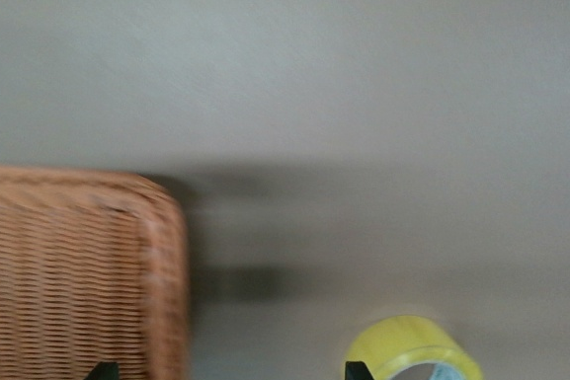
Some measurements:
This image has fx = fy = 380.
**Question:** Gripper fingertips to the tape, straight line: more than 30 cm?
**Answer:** no

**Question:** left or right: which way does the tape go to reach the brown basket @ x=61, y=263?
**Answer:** left

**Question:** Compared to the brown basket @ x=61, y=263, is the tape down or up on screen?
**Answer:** down

